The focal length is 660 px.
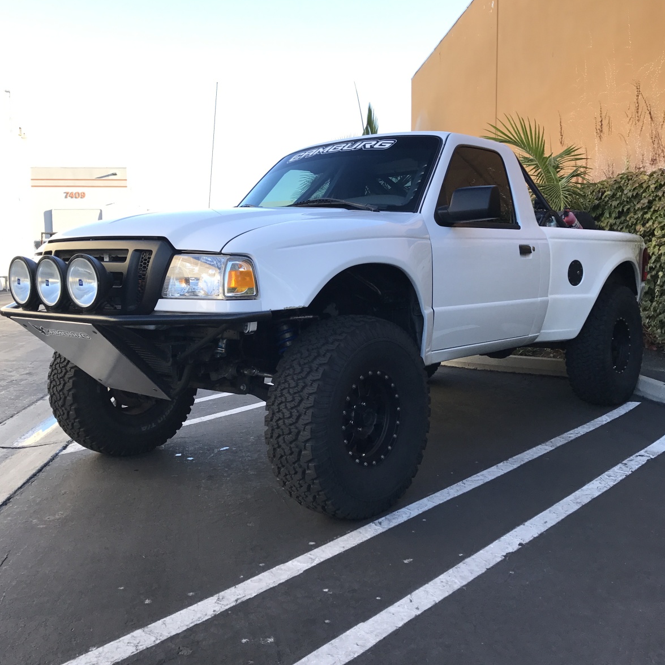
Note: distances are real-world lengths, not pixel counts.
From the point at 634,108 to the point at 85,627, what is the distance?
8196 millimetres

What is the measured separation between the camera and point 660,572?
2566 millimetres

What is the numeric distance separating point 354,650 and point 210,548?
38.5 inches

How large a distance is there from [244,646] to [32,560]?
1187 mm

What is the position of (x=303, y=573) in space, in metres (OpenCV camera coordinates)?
(-0.12, 0.96, 2.61)

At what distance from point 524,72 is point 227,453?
30.4 feet

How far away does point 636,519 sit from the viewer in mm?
3072

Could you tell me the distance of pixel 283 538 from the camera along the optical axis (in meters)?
2.94

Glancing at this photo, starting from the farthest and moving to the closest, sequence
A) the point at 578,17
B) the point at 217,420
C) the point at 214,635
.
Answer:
the point at 578,17 > the point at 217,420 > the point at 214,635

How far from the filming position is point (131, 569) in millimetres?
2678

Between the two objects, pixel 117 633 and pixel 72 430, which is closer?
pixel 117 633

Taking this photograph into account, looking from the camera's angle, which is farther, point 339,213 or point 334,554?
point 339,213

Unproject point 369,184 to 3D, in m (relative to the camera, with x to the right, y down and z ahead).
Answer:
(0.22, -0.85, 3.79)

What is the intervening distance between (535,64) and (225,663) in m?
10.6

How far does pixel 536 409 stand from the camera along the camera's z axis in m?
5.16

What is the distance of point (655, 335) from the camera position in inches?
277

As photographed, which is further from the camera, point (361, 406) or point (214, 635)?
point (361, 406)

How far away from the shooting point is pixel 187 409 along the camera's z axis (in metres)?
4.20

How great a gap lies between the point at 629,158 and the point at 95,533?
7.60m

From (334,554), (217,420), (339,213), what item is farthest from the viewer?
(217,420)

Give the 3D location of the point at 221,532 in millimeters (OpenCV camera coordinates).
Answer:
(-511, 918, 3013)

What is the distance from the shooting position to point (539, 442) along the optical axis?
4.31m

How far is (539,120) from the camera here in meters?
10.5
